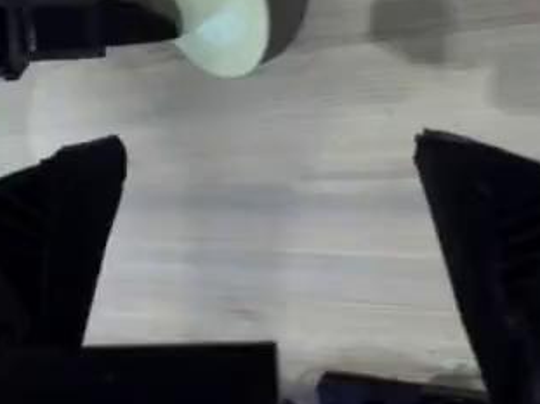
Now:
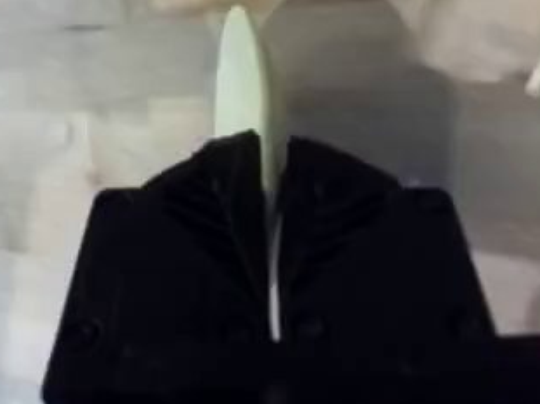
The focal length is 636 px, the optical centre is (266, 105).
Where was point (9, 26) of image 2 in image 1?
out of view
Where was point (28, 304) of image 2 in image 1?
[19, 123]
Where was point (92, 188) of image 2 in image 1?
hidden
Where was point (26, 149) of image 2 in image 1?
out of view
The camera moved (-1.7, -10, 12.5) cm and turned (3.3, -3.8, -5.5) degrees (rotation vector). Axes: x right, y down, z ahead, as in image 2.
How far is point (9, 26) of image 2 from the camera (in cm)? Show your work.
Match in image 1: out of view, so can't triangulate
Depth by eye ≈ 36.1 cm
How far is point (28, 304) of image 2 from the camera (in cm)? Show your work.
Match in image 1: (19, 123)
Lens distortion: small
With the camera's turn undone = (19, 123) rotated by (-3.3, 3.8, 5.5) degrees = (64, 138)
Disparity in y = 138 − 304 = -166 px
Pixels from centre = 138 − 105 = 33 px
Depth = (focal length × move down − pixels from centre × move ahead) / disparity = (636 × (-10) − 33 × 12.5) / (-166) = (-6360 − 412.5) / (-166) = -6772.5 / (-166) = 40.8 cm
